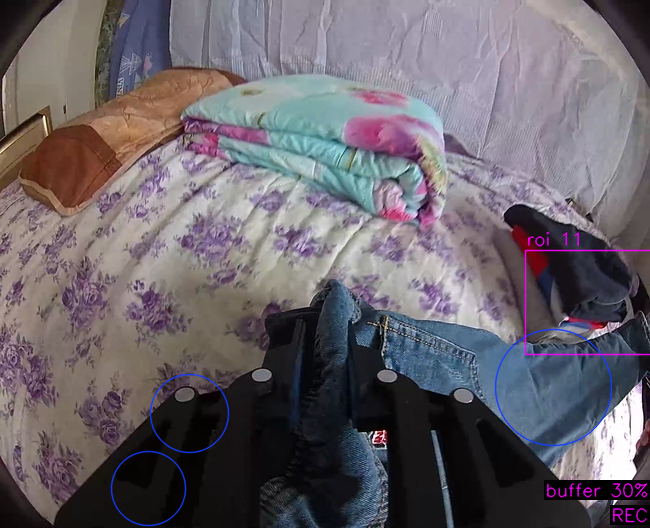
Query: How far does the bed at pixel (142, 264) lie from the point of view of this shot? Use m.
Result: 0.191
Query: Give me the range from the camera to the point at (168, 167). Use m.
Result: 0.288
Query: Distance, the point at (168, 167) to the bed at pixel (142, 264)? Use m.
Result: 0.177
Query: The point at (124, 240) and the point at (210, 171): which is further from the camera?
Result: point at (210, 171)
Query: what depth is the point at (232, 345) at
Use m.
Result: 0.175
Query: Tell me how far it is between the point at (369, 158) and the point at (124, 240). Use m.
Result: 0.304
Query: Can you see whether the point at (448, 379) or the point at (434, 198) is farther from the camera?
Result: point at (434, 198)
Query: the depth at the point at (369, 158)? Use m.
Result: 0.295
